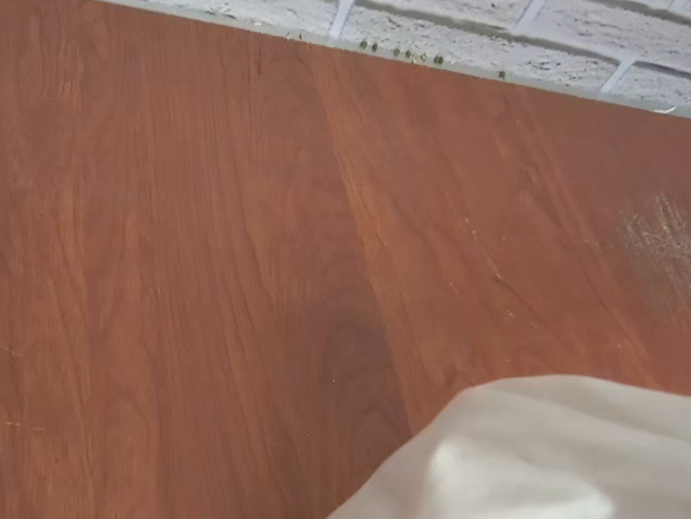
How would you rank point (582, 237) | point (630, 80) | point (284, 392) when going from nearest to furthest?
point (284, 392) → point (582, 237) → point (630, 80)

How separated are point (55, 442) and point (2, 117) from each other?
0.19 metres

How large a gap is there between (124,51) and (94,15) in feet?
0.11

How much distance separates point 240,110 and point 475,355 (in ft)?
0.72

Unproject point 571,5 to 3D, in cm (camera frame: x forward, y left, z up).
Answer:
(57.1, -19.4, 20.3)

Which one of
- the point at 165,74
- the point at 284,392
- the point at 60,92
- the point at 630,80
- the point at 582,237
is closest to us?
the point at 284,392

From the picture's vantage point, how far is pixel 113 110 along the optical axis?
0.36 m

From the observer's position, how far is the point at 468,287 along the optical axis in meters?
0.40

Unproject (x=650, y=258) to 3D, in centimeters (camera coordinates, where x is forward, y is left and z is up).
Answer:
(49.7, -24.4, -0.4)

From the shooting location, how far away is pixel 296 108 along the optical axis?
42.9 centimetres

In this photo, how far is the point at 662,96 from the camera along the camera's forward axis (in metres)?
0.69

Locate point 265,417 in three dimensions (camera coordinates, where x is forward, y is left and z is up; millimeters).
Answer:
(282, 42, -77)

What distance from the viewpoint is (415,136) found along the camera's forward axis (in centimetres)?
46.5

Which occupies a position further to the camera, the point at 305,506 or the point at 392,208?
the point at 392,208

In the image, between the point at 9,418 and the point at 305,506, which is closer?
the point at 9,418

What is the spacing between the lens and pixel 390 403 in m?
0.32

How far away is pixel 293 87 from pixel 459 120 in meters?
0.14

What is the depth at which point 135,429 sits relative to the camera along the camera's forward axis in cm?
25.1

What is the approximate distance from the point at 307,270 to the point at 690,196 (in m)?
0.41

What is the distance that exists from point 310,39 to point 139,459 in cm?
37.5

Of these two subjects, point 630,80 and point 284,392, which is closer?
point 284,392

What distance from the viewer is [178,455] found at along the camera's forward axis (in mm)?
252

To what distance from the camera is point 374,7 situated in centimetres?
51.9
